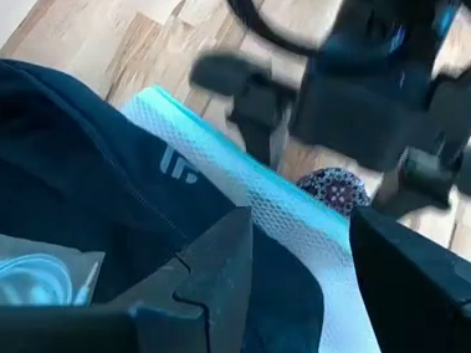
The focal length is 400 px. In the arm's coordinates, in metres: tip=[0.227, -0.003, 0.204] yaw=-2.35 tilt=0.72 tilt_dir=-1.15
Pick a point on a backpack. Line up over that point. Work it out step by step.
Backpack: pixel (8, 155)
Where the gripper would land: (201, 266)
Gap right in the image: about -0.135 m
Gap up in the image: about 0.069 m
Image right, in the arm's axes = (cos(yaw), sin(yaw)) = (cos(-2.35), sin(-2.35)) = (-0.703, -0.711)
Image up, in the arm's axes = (-sin(yaw), cos(yaw)) = (0.711, -0.703)
Move = gap right * image right + gap up * image up = -0.135 * (-0.703, -0.711) + 0.069 * (0.711, -0.703) = (0.144, 0.047) m
Target = tip + move = (0.227, -0.003) + (0.144, 0.047) = (0.371, 0.044) m
Length of the move = sqrt(0.144^2 + 0.047^2) = 0.151 m
Already lined up (within 0.02 m)? 0.151 >= 0.02, so no
